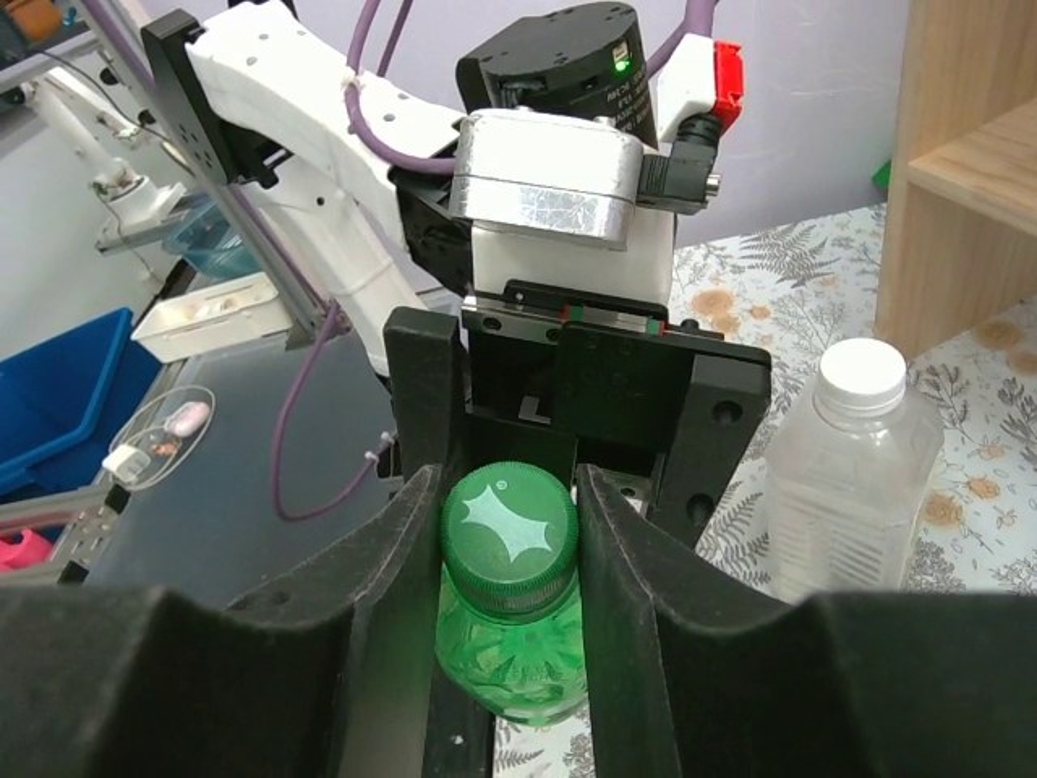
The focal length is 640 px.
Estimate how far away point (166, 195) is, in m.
1.299
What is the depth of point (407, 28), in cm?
66.2
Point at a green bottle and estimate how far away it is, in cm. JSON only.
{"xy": [509, 636], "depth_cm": 13.0}
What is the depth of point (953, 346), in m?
0.581
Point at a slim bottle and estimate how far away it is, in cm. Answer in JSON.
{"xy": [854, 449], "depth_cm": 32.1}
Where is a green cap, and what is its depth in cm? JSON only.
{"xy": [509, 527], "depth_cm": 12.6}
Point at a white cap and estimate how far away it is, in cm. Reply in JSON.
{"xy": [862, 380], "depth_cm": 30.8}
